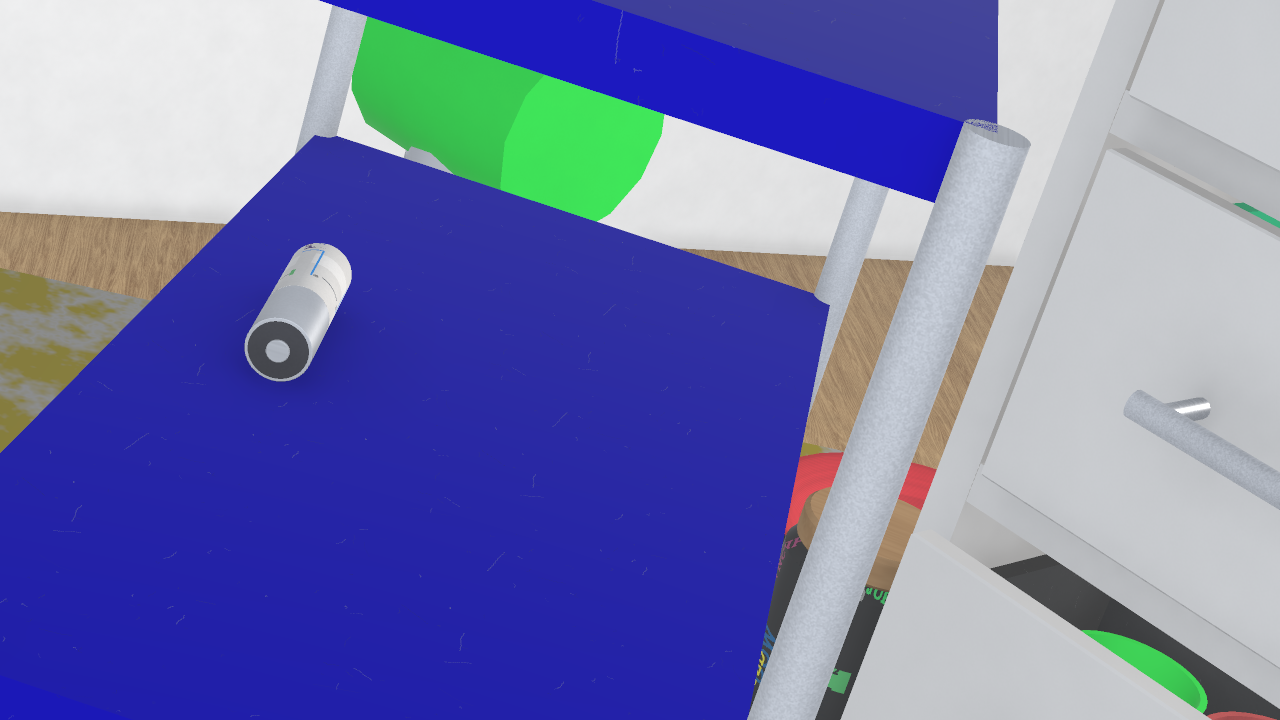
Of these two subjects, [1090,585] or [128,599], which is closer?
[128,599]

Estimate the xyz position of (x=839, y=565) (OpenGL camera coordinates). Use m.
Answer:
(0.042, -0.044, -0.518)

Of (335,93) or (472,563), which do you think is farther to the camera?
(335,93)

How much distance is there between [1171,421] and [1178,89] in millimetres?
120

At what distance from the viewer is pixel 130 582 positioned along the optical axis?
2.030 feet

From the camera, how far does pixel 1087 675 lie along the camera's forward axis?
87.7cm

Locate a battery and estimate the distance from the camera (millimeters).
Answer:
(298,312), 749 millimeters

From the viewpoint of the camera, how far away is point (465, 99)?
109.5cm

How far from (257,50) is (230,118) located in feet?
0.361

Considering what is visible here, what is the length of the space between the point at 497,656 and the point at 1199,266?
348 millimetres

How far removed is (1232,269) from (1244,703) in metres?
0.237

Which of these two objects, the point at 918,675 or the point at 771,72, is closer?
the point at 771,72

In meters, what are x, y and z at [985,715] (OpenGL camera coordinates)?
(0.129, -0.132, -0.910)

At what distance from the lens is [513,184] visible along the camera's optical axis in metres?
1.095

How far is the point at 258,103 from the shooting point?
11.786ft

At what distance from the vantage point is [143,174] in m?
3.551

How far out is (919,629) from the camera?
3.043 feet

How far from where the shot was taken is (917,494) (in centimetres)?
132.3
